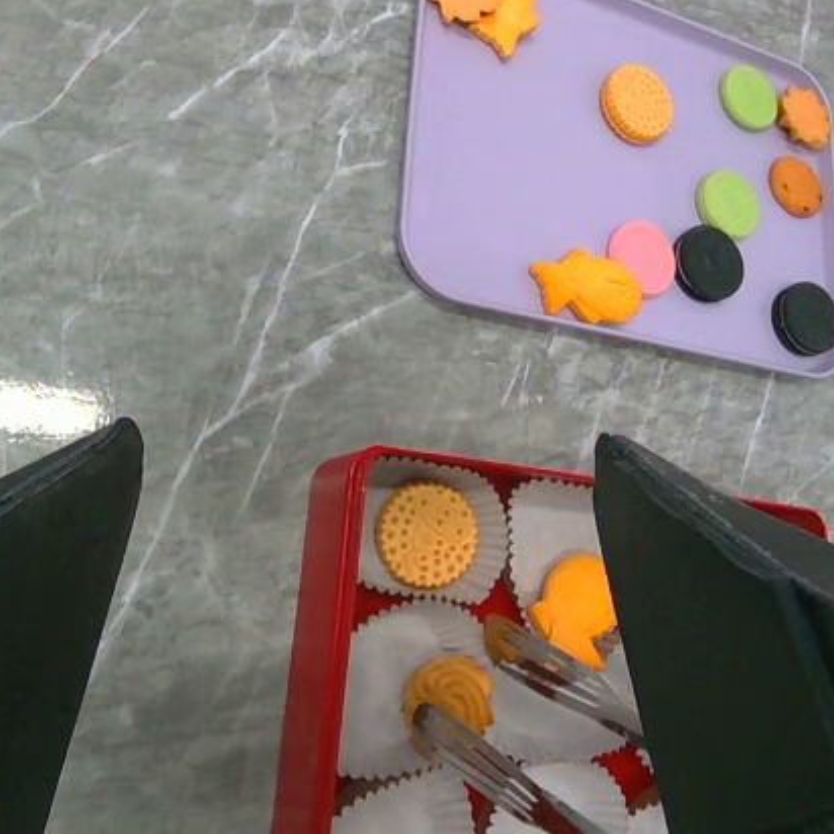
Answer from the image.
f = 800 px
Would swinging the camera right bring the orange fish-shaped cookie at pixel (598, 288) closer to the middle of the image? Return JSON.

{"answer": "yes"}

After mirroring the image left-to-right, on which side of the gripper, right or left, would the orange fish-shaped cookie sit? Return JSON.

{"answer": "left"}

